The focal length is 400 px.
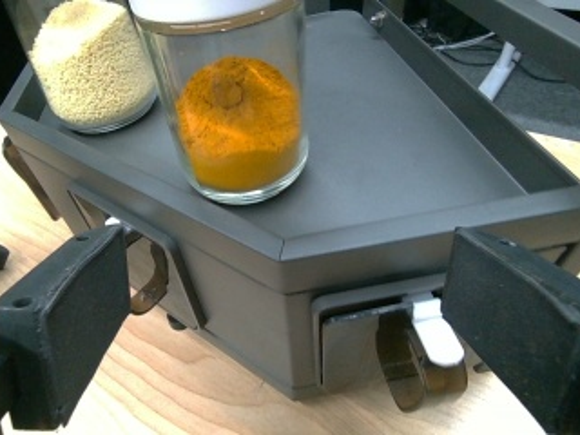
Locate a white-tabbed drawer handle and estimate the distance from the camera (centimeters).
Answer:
[426,336], 14.4 centimeters

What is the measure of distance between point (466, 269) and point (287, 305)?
0.07 metres

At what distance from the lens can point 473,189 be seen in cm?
19.2

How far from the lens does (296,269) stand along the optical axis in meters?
0.14

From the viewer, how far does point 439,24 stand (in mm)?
2610

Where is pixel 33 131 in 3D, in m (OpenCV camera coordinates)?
(-0.144, -0.049, 0.208)

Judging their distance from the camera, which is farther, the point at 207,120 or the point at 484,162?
the point at 484,162

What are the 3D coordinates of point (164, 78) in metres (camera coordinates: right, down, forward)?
(-0.048, -0.053, 0.146)

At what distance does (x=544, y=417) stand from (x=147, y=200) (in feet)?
0.48

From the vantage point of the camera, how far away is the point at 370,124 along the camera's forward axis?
23.1 cm

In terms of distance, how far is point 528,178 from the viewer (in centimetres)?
18.8

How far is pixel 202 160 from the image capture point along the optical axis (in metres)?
0.16

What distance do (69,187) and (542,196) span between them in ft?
0.73

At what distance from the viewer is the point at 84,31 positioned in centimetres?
20.4

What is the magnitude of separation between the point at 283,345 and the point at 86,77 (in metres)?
0.18

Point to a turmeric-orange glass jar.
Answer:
[240, 116]

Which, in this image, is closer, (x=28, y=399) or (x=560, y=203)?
(x=28, y=399)

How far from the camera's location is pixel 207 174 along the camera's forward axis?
0.17 meters
